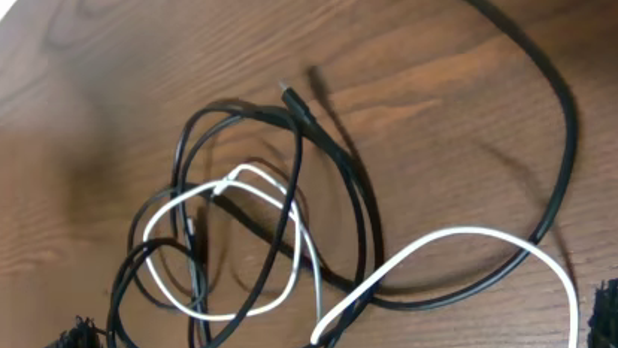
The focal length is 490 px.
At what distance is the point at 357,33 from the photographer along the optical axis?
28.6cm

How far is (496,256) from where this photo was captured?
0.227m

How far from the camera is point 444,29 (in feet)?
0.822

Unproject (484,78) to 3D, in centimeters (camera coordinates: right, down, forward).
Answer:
(8.7, -4.7, 23.6)

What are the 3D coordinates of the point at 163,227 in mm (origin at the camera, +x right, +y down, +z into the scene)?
(-119, 44, 402)

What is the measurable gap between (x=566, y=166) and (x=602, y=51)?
52 millimetres

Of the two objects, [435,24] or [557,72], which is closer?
[557,72]

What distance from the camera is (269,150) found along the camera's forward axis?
0.328 meters

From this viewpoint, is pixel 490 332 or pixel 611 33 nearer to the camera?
pixel 611 33

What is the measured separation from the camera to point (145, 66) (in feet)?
1.414

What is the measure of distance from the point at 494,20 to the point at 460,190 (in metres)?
0.085

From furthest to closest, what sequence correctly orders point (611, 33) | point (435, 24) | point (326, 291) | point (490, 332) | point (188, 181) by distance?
point (188, 181) → point (326, 291) → point (435, 24) → point (490, 332) → point (611, 33)

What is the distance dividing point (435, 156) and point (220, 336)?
17.2 cm

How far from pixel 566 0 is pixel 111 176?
39.7 cm

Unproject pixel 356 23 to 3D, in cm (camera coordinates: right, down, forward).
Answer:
(2.8, -9.0, 28.7)

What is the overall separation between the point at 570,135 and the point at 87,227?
43.8 centimetres

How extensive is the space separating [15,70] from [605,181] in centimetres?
66.4

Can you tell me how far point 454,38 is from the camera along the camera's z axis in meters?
0.247

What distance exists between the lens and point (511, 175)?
0.225 meters

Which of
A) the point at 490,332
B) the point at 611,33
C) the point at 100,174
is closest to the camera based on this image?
the point at 611,33

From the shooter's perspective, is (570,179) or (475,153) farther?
(475,153)

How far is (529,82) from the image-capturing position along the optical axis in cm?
22.2

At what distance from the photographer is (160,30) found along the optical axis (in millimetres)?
419
